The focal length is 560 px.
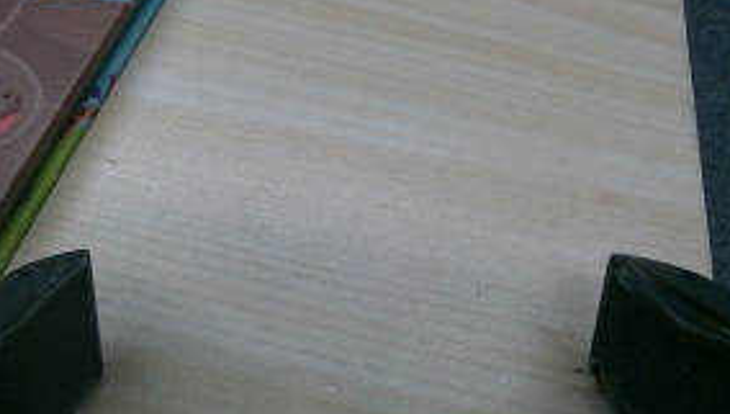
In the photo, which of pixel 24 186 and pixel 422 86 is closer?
pixel 24 186

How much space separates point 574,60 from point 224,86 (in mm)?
88

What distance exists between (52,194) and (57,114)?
0.058 feet

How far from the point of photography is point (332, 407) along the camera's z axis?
102 mm

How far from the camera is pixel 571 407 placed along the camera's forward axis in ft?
0.350

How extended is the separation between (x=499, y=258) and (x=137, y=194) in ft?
0.262

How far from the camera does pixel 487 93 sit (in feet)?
0.467

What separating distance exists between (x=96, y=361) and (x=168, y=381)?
1.5cm

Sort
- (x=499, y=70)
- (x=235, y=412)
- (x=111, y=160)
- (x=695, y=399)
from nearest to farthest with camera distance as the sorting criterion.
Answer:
(x=695, y=399), (x=235, y=412), (x=111, y=160), (x=499, y=70)

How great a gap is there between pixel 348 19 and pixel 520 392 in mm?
100

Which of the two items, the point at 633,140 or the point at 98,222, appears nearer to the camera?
the point at 98,222

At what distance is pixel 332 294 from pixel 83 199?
59mm

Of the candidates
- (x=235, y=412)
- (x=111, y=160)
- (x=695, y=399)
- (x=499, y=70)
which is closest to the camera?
(x=695, y=399)

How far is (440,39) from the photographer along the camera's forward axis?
0.150 metres

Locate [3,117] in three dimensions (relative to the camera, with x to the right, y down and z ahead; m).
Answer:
(-0.075, -0.019, 0.108)

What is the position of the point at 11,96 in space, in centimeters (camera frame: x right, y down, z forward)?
(-7.5, -2.4, 11.1)

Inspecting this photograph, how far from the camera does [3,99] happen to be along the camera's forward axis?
0.110 m

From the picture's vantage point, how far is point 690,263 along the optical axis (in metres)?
0.123

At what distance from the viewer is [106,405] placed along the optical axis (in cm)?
9.5

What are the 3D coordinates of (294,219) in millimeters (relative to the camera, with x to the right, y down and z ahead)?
(-16, 3, 121)

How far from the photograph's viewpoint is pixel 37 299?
6.7 cm

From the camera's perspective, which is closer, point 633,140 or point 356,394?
point 356,394

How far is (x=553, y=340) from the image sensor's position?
0.114 metres
